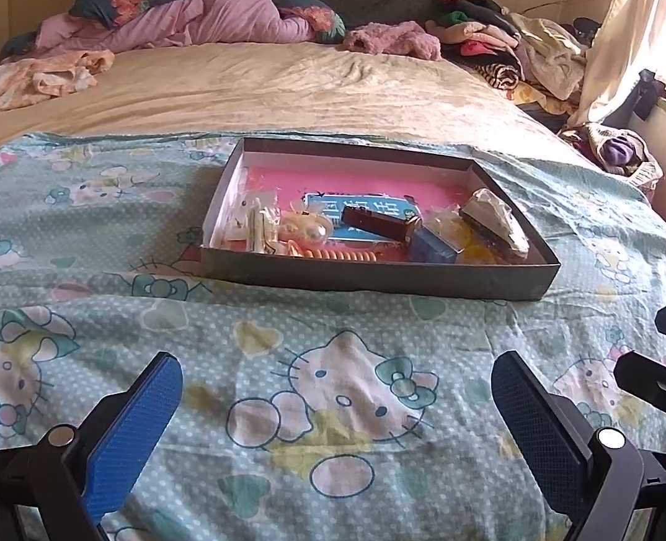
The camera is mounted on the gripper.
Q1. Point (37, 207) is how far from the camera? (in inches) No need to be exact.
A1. about 13 in

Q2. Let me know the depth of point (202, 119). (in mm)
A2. about 557 mm

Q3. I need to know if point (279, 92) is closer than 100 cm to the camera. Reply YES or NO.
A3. YES

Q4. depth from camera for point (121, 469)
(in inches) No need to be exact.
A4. about 3 in

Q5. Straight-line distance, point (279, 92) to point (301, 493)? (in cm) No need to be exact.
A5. about 72 cm

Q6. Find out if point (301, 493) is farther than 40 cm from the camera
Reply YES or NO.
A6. NO

